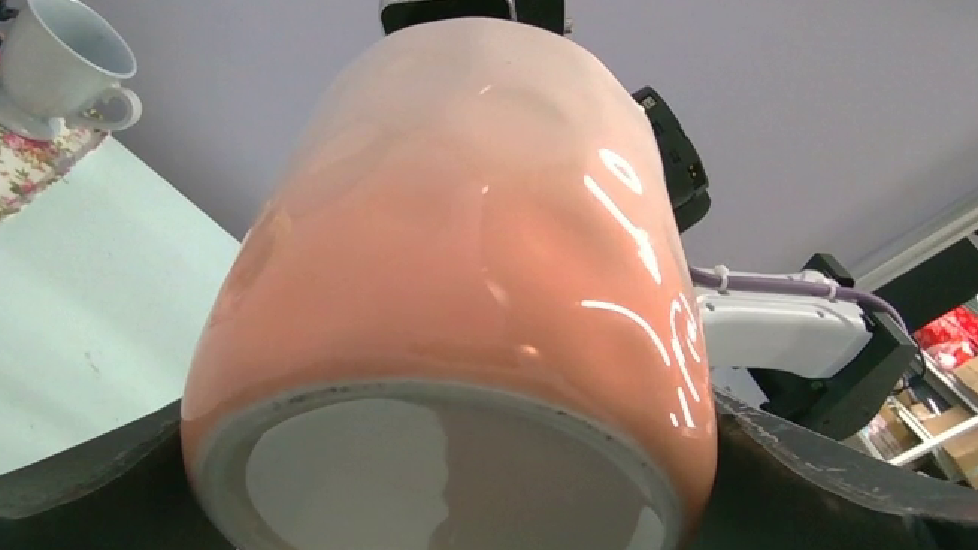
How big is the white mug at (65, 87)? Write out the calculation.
Real span ~ 11.5 cm
Opposite edges: (38, 139), (103, 18)
Span in the image = sqrt((103 - 38)**2 + (139 - 18)**2) = 137 px
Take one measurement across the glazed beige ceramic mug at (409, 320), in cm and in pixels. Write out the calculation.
Real span ~ 7.2 cm
Opposite edges: (209, 320), (698, 320)
Span in the image = 698 - 209 = 489 px
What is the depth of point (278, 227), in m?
0.09
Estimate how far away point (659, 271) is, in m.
0.10
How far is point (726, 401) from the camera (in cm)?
11.3
